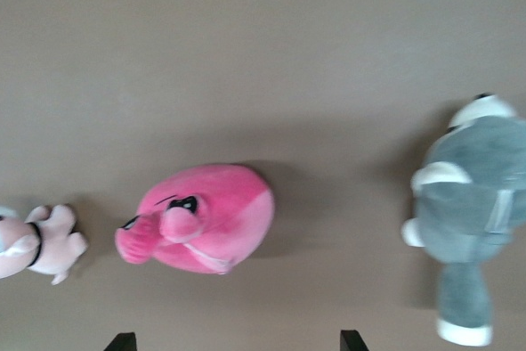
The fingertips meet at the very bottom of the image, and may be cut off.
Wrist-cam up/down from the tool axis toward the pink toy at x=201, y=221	Up
